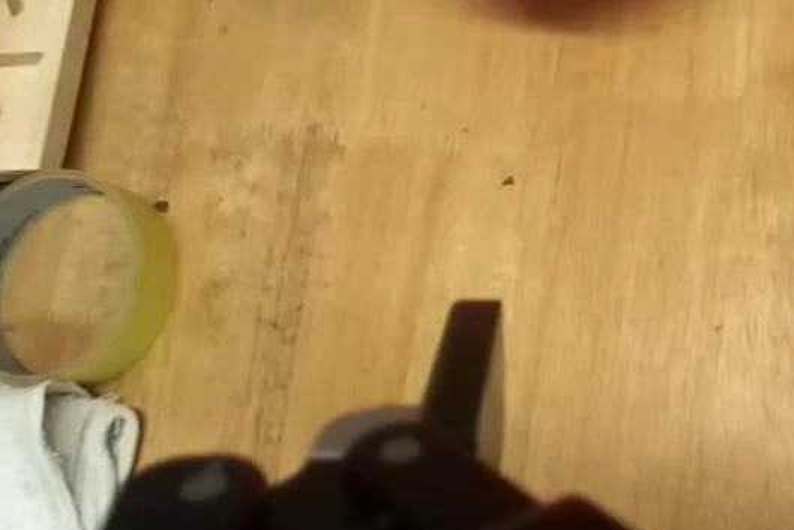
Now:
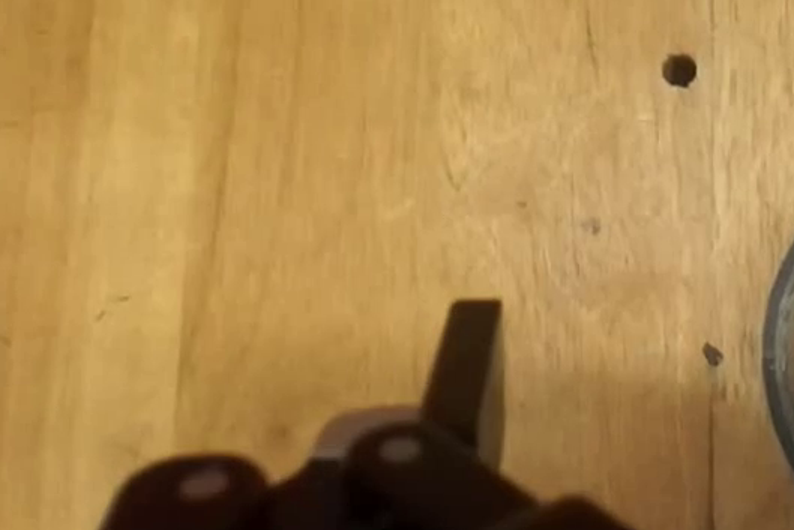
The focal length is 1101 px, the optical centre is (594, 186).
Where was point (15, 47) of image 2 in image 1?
[340, 381]
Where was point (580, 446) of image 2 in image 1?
out of view
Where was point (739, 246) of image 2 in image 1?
out of view
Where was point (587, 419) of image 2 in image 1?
out of view
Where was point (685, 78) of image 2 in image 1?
out of view
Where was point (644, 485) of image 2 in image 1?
out of view
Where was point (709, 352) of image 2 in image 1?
out of view
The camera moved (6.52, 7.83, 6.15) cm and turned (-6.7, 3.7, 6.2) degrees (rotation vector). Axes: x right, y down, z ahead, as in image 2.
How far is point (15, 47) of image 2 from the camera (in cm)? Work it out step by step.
Same point in image 1: (340, 381)
Lens distortion: small
Without the rotation = (340, 381) rotated by (6.7, -3.7, -6.2) degrees = (284, 283)
Disparity in x = 284 - 15 = 269 px
Pixels from centre = 284 - 594 = -310 px
Depth = (focal length * move right - pixels from centre * move ahead) / disparity = (1101 * 6.52 - (-310) * 6.15) / 269 = (7178.52 - (-1906.5)) / 269 = 9085.02 / 269 = 33.8 cm
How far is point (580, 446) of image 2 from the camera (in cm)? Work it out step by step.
Same point in image 1: out of view, so can't triangulate
Depth: about 29.2 cm
